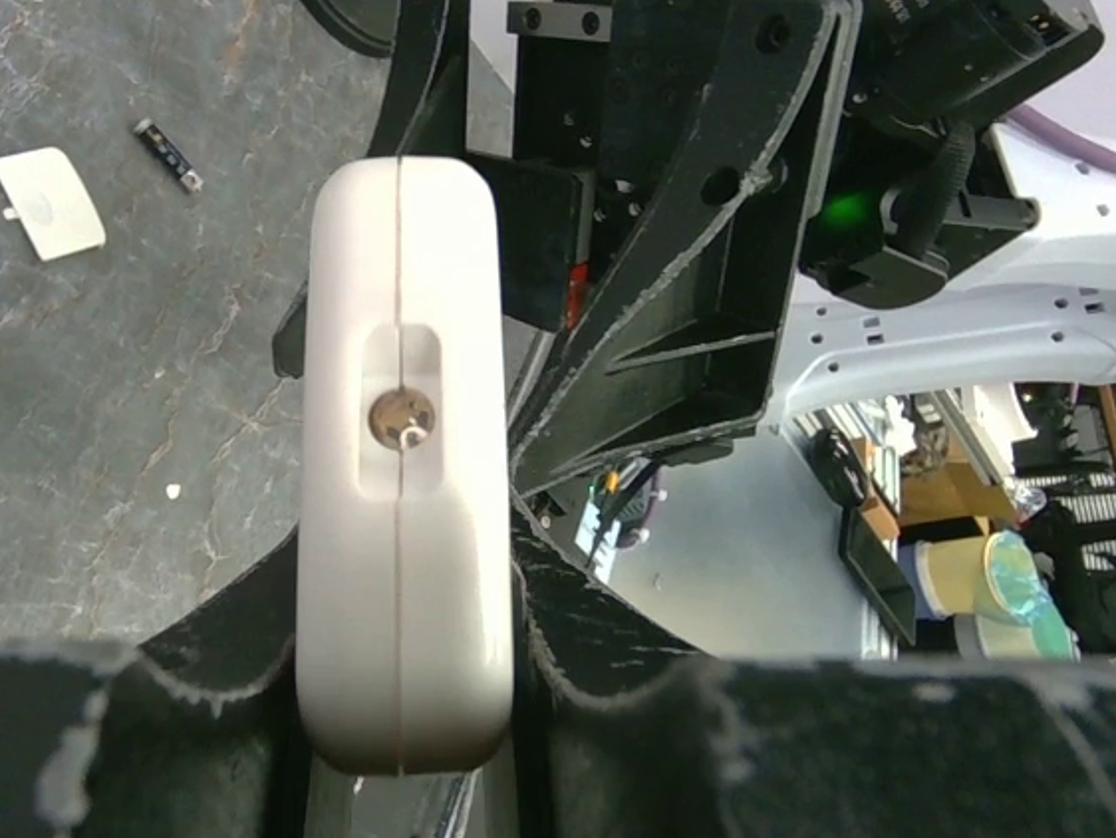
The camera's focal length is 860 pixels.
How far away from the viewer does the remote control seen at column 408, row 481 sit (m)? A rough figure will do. 0.07 m
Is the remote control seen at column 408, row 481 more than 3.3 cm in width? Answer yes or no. No
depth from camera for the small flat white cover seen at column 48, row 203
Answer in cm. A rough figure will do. 38 cm
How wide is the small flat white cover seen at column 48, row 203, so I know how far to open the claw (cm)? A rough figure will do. 4 cm
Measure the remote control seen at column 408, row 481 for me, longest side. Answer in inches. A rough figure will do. 2 in
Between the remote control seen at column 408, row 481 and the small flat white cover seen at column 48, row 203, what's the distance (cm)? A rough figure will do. 37 cm
